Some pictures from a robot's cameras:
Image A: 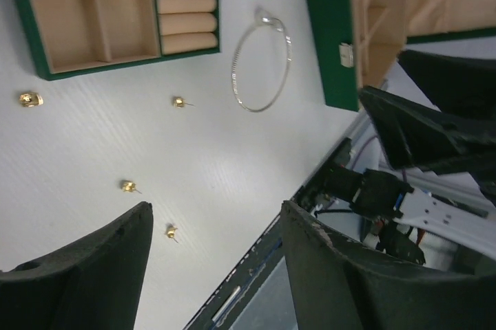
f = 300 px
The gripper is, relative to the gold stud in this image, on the right.
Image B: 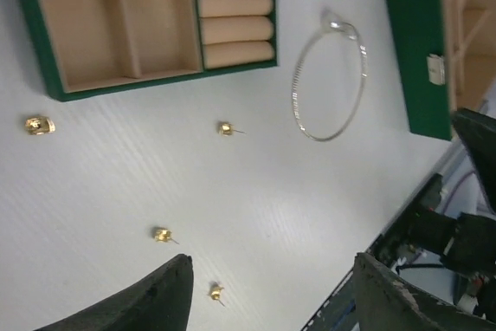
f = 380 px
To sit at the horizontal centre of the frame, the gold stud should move right.
